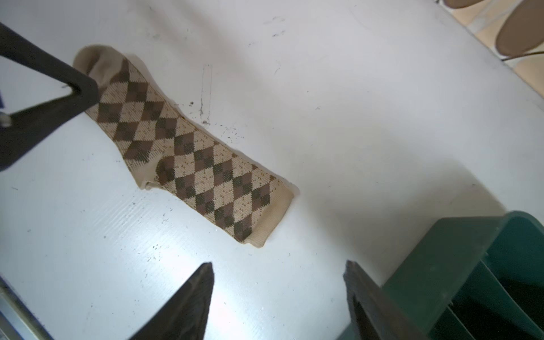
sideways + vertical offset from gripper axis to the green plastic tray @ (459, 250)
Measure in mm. Shift 191 mm to the right and 77 mm down.
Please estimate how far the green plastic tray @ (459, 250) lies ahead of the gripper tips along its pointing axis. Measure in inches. Roughly 3 in.
